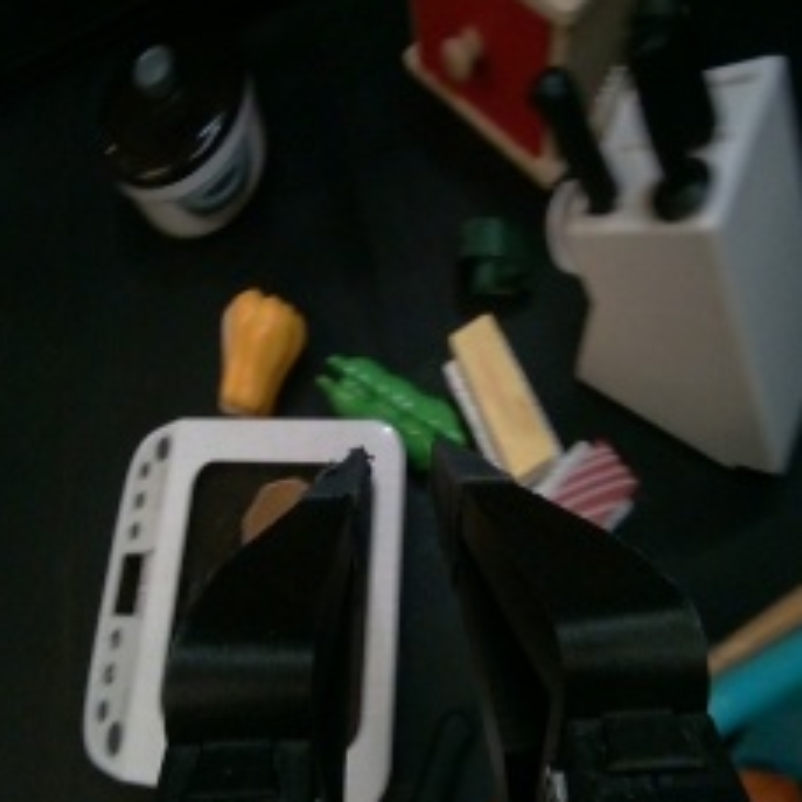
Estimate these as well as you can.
1. What's the wooden block at pixel (527, 446)'s width?
around 3.0 cm
